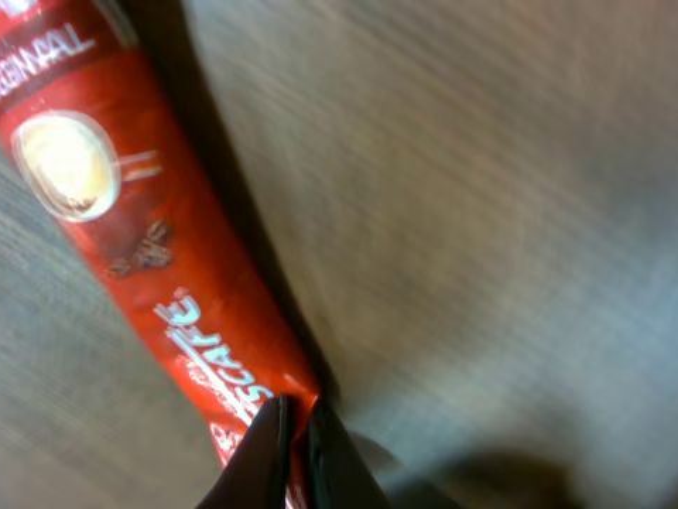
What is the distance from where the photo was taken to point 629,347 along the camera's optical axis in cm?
8.0

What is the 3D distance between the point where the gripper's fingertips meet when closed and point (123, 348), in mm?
43

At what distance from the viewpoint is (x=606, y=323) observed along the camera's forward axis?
0.079 meters

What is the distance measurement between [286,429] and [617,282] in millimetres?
60

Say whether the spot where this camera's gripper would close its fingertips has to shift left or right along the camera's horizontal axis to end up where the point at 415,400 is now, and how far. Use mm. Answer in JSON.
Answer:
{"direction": "right", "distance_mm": 24}

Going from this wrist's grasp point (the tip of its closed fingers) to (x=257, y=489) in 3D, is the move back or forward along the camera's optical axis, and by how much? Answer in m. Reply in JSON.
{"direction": "back", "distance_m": 0.036}

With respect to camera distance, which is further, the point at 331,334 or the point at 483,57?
the point at 331,334

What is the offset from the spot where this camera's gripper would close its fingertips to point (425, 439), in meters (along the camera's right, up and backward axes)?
(0.026, -0.003, -0.001)

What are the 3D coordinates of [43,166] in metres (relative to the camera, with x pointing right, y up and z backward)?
(-0.049, 0.015, -0.071)

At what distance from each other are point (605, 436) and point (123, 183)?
0.315 feet

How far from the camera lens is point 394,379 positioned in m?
0.091

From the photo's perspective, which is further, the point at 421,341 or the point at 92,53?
the point at 421,341

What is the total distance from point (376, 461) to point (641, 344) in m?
0.055

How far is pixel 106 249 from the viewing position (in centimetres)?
7.7

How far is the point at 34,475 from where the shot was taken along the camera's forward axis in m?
0.126

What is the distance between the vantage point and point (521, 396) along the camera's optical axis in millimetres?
87

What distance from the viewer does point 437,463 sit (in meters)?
0.097

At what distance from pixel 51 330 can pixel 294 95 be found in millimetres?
81

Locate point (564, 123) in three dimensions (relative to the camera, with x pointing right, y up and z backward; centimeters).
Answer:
(3.2, 1.9, -6.9)

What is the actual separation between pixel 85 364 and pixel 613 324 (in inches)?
4.33

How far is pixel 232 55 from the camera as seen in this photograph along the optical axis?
72 mm

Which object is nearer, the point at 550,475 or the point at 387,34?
the point at 387,34

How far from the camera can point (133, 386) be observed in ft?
0.343

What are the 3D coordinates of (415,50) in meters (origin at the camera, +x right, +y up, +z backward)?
(0.011, 0.030, -0.068)

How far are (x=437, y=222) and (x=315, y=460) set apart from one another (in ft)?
0.139
